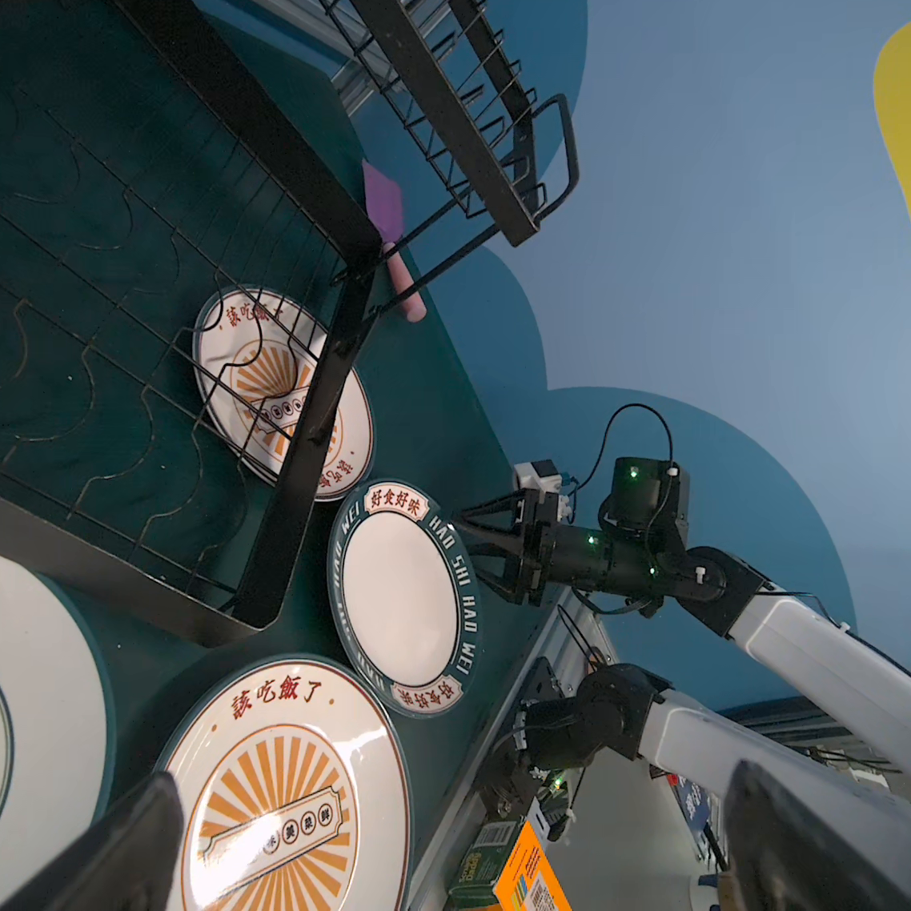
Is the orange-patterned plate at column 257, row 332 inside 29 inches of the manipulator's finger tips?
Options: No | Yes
Yes

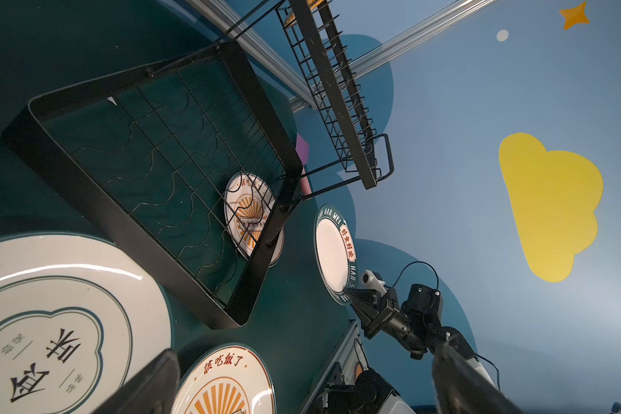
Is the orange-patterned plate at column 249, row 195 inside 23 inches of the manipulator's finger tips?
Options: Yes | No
Yes

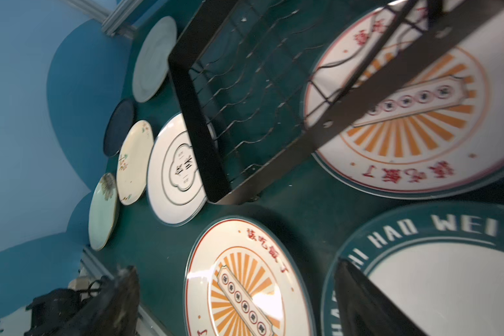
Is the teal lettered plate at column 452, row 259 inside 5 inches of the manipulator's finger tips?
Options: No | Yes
No

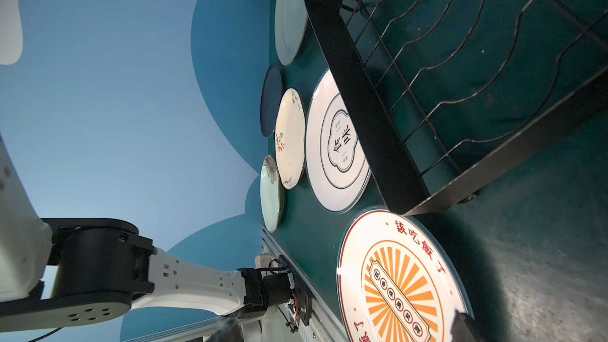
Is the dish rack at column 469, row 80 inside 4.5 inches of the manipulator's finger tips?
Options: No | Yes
No

